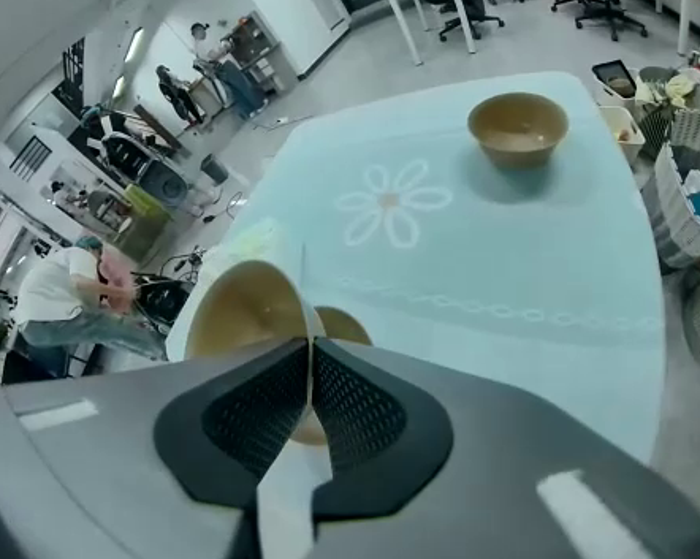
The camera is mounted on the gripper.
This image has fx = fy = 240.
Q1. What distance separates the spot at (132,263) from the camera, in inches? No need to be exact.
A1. 90 inches

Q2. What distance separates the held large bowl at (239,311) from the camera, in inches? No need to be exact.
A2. 5 inches

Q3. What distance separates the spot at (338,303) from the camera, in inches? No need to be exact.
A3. 11 inches

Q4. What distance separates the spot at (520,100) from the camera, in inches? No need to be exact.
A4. 9 inches

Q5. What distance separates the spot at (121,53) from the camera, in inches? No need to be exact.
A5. 78 inches

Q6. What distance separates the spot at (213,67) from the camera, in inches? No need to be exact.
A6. 85 inches

